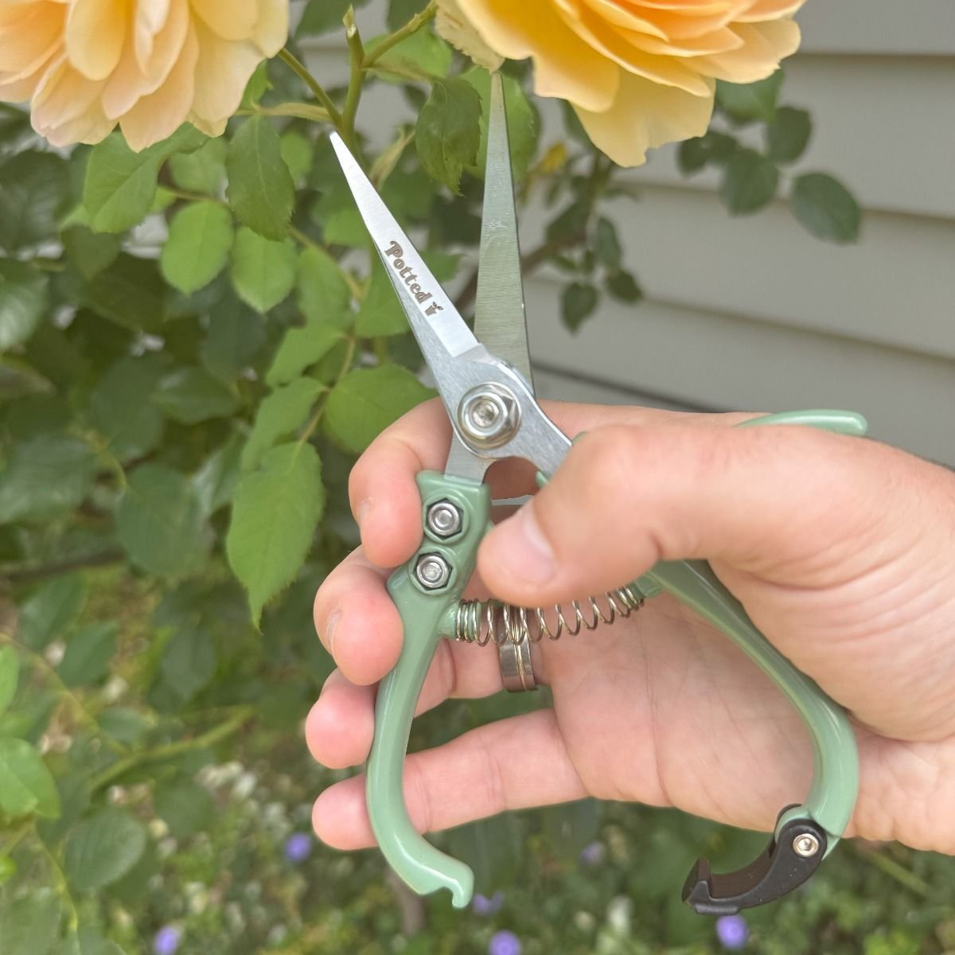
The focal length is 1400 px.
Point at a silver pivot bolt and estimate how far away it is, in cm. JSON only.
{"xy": [489, 415], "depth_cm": 29.1}
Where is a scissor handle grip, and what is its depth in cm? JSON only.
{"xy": [411, 673], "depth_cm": 29.9}
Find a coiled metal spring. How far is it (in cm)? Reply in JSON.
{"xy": [535, 619], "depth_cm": 31.8}
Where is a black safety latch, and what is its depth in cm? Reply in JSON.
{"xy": [759, 873], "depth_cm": 28.6}
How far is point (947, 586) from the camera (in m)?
0.298
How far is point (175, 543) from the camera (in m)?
0.365
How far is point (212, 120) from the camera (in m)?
0.249
